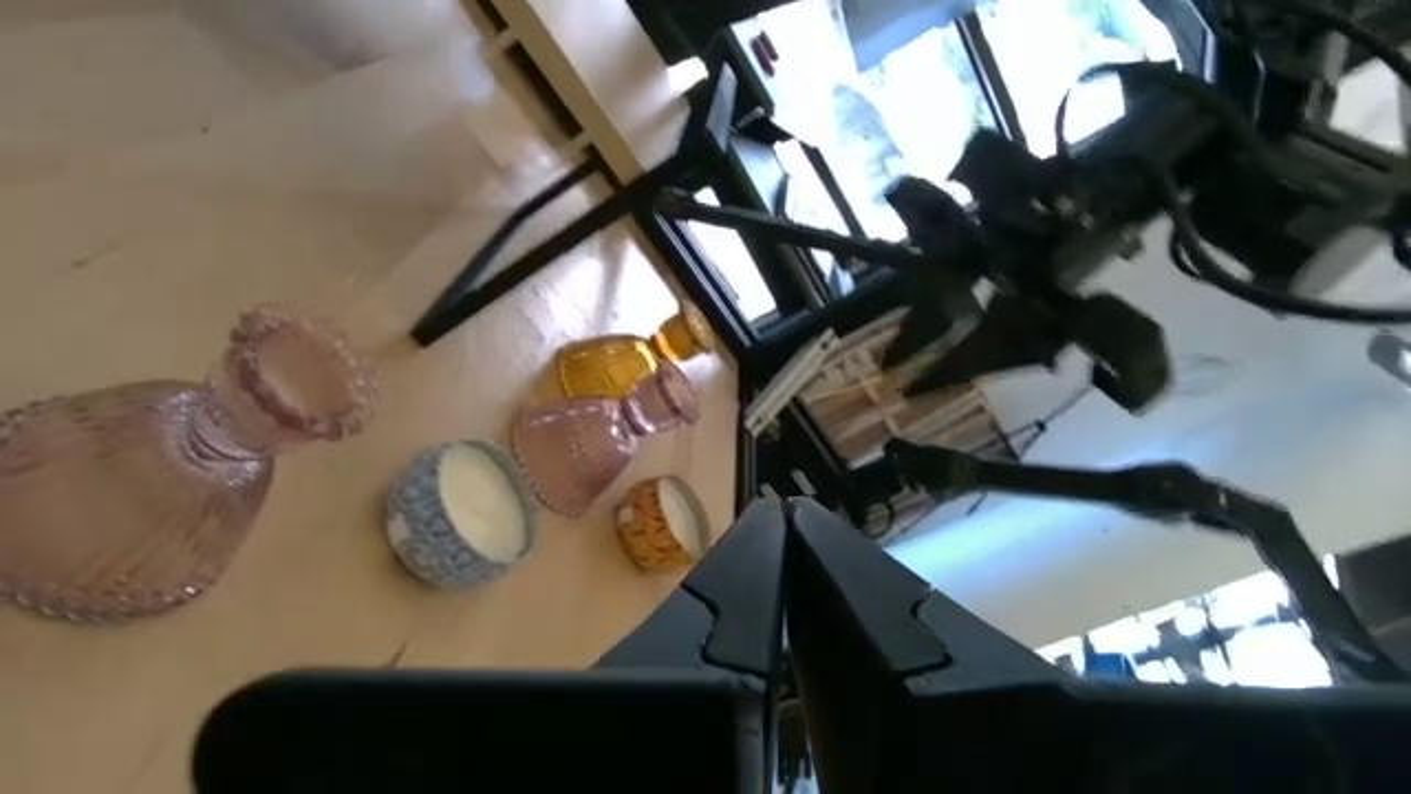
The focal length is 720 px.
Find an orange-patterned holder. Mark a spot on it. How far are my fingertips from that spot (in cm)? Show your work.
Where the fingertips would meet: pixel (778, 528), depth ≈ 11.0 cm
Orange-patterned holder: pixel (664, 528), depth ≈ 42.4 cm
Ahead = object depth - fingertip depth = 42.4 - 11.0 = 31.4 cm
Right of the fingertips ≈ -3.8 cm
Down from the fingertips ≈ 5.5 cm
Distance = √(ahead² + right² + down²) = √(31.4² + (-3.8)² + 5.5²) = 32.1 cm
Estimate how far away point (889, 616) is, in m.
0.07
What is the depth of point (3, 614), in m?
0.18
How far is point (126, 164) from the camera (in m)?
0.26
